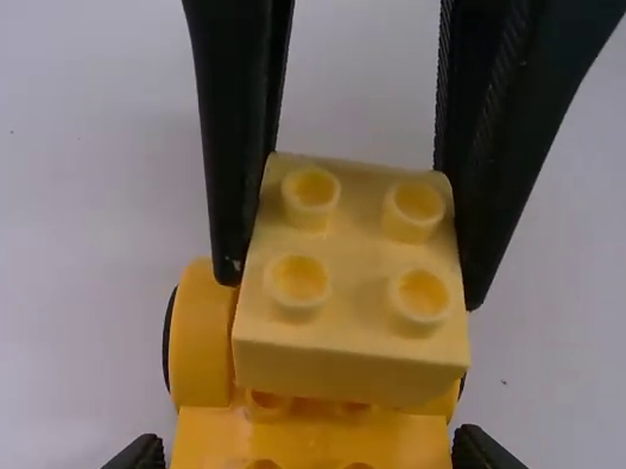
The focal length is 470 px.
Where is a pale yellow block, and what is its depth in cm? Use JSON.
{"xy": [353, 322], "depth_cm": 6.6}
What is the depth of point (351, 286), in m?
0.07
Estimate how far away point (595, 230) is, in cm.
14.6
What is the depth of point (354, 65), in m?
0.20
